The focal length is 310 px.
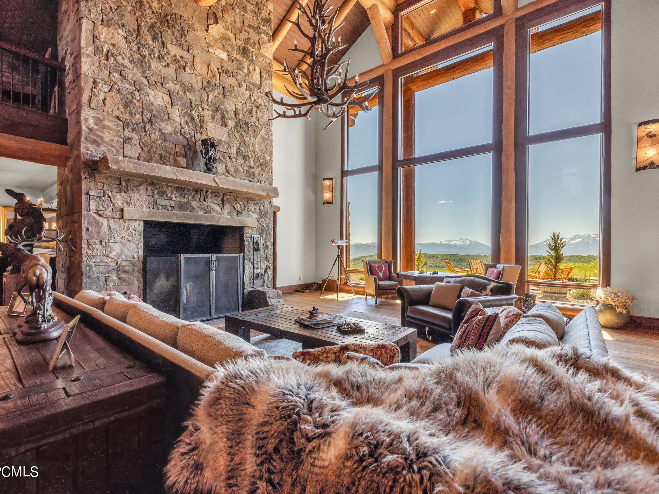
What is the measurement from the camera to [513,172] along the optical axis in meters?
5.71

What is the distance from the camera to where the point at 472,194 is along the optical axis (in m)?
6.58

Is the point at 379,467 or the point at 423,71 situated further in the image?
the point at 423,71

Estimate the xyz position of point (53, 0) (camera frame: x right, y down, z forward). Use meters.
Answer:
(-3.81, -3.40, 4.04)

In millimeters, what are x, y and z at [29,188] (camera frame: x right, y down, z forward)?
(-7036, -1367, 6836)

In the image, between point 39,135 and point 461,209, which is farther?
point 461,209

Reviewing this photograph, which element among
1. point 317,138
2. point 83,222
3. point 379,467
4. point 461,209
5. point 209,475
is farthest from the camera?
point 317,138

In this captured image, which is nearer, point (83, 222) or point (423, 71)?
point (83, 222)

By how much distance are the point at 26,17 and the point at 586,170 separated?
8737 millimetres

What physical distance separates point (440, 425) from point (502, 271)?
17.0 feet

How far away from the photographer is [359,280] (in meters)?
7.82

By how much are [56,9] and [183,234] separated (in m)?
3.50

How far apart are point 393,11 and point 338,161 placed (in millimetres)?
3458

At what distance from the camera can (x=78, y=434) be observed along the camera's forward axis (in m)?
0.86

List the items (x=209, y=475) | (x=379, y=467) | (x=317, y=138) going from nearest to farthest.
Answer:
(x=379, y=467), (x=209, y=475), (x=317, y=138)

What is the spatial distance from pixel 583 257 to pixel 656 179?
4.63 ft

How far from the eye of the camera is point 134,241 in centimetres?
370

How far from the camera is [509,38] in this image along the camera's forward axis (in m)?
5.71

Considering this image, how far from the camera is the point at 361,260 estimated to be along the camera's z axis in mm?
7913

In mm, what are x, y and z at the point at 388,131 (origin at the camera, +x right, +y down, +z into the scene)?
(1334, -2649, 7096)

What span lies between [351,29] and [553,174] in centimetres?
550

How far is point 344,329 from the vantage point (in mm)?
2580

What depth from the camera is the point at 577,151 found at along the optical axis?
5.37 meters
